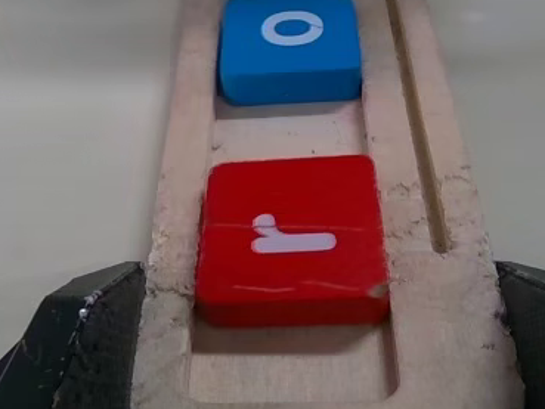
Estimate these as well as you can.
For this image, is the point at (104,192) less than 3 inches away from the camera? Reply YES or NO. NO.
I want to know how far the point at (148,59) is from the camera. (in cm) 15.0 centimeters.
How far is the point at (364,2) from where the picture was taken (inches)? 6.2 inches.
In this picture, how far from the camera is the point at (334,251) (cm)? 9.7 centimeters.
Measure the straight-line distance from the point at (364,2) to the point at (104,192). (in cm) 8.7 centimeters.
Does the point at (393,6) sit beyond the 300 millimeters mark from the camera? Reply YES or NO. NO.
